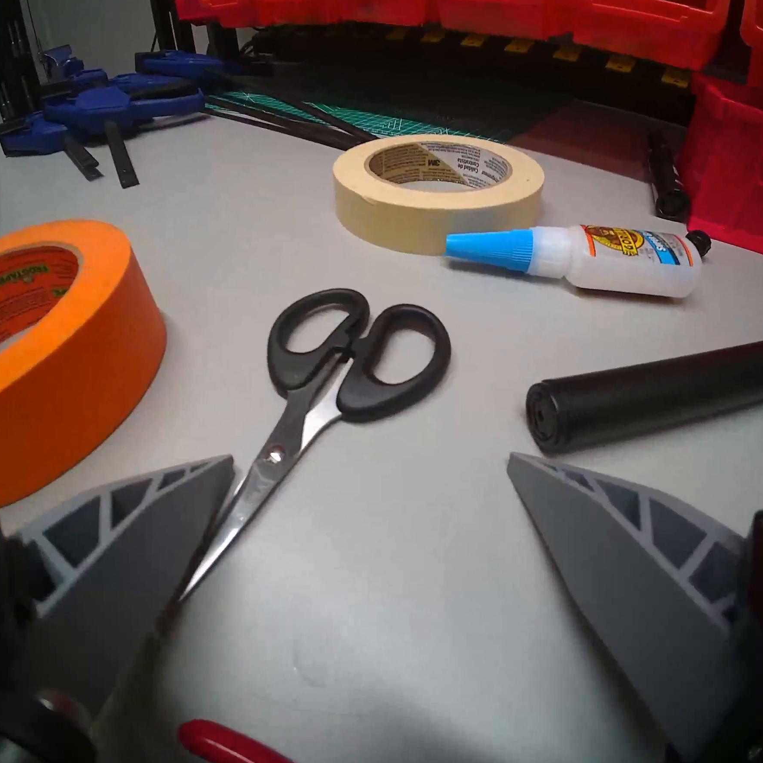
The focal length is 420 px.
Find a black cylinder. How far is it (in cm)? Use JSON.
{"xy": [690, 387], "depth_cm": 11.8}
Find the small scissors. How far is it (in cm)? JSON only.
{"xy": [338, 383], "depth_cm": 14.0}
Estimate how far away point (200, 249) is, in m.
0.213
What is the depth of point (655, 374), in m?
0.120
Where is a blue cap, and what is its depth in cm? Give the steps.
Position in the image: (492, 251)
Opposite edges: (445, 250), (532, 250)
Span in the image = 532 - 445 = 87 px
Real span ~ 3.7 cm
Depth = focal length * real span / span in the image = 420 * 3.7 / 87 = 17.9 cm
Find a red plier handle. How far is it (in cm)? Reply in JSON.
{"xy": [236, 754], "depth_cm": 6.4}
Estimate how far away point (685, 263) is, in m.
0.159
